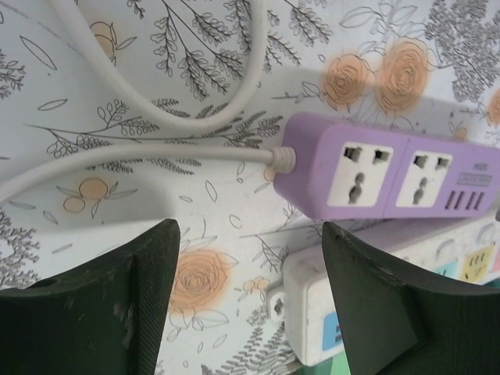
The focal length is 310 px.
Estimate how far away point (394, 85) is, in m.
0.181
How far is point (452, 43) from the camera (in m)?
0.186
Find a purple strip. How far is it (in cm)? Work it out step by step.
Location: (383, 175)
Opposite edges: (380, 218), (396, 130)
Size in pixels = sqrt((396 - 380)**2 + (218 - 130)**2) = 89 px
Real size ~ 5.0 cm
Distance from the camera = focal length * real size / size in pixels = 310 * 5.0 / 89 = 17.4 cm
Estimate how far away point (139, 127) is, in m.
0.136
